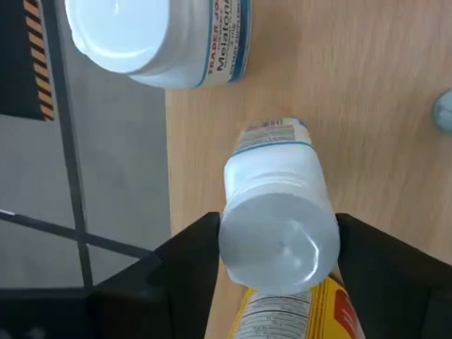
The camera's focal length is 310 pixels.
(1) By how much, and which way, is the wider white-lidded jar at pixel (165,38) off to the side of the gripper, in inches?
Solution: Left 1.4 in.
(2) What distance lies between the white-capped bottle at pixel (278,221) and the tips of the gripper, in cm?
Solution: 1.9 cm.
